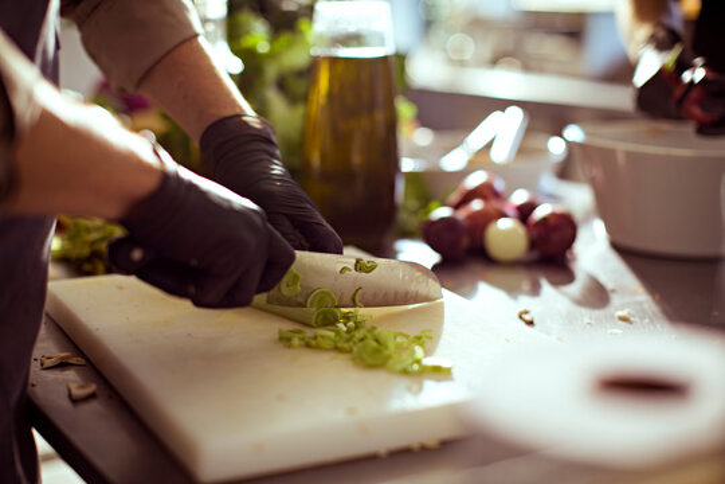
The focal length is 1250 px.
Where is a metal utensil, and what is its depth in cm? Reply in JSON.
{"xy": [360, 281], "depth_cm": 122.6}
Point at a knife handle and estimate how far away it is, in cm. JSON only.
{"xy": [152, 266], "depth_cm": 106.4}
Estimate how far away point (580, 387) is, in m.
0.730
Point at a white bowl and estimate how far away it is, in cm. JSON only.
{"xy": [513, 172], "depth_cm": 182.2}
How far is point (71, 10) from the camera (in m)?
1.389
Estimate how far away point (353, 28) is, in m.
1.569
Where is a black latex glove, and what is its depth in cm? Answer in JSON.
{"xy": [200, 242], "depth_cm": 103.9}
